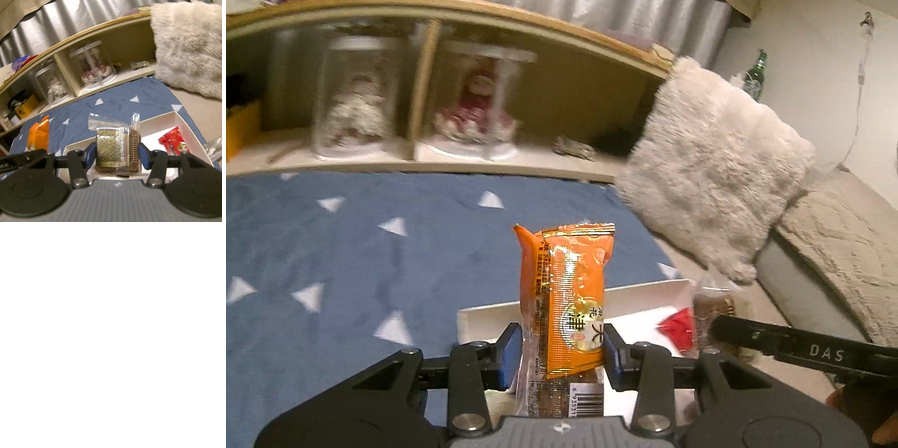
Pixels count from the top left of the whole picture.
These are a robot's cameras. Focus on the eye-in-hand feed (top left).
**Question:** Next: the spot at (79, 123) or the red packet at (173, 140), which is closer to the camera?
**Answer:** the red packet at (173, 140)

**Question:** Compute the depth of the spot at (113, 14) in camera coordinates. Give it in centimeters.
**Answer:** approximately 65.1 centimeters

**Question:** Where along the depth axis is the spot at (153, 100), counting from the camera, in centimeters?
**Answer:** approximately 41.6 centimeters

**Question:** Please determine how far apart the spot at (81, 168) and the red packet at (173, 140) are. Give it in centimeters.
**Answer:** approximately 24.2 centimeters

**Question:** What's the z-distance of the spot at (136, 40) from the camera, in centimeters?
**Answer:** approximately 70.7 centimeters

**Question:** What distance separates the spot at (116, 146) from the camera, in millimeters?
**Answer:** approximately 128 millimeters

